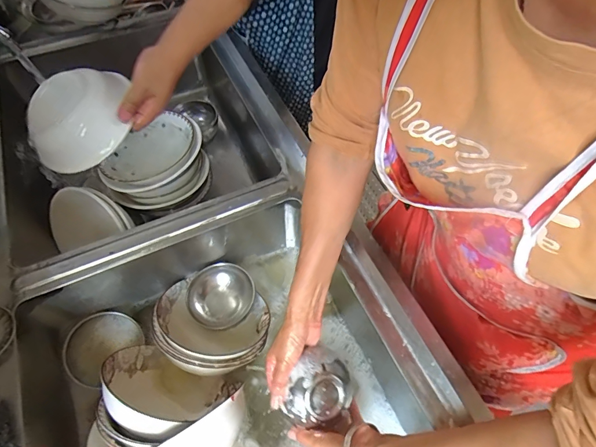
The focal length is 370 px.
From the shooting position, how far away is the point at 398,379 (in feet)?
1.790

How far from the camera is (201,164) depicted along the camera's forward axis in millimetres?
685

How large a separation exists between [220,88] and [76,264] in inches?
23.07

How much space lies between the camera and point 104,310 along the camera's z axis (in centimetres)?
57.6

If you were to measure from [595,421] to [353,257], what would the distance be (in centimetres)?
30.7

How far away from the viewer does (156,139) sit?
0.704 metres

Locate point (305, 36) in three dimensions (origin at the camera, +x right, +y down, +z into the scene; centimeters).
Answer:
(1.6, -39.3, 77.7)

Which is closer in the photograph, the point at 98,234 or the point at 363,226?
the point at 363,226

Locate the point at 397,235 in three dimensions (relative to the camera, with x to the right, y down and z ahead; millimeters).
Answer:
(178, 22, 661)

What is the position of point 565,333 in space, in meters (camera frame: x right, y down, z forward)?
(0.281, 0.116, 0.390)

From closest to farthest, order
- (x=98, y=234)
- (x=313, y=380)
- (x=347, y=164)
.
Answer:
(x=347, y=164) < (x=313, y=380) < (x=98, y=234)

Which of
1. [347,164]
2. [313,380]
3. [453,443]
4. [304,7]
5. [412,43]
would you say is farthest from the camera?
[304,7]

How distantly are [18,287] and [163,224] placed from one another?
0.633 feet

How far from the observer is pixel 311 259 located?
466mm

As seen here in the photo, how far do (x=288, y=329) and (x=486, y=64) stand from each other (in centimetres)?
38.1

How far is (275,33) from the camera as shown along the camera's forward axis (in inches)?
29.58

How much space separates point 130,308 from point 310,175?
1.283ft

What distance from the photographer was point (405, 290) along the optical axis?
0.470m

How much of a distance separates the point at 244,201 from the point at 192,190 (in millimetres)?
176

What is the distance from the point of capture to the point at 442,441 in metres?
0.352

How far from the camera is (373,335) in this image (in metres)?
0.577

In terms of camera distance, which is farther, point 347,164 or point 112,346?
point 112,346

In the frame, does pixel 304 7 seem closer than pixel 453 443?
No
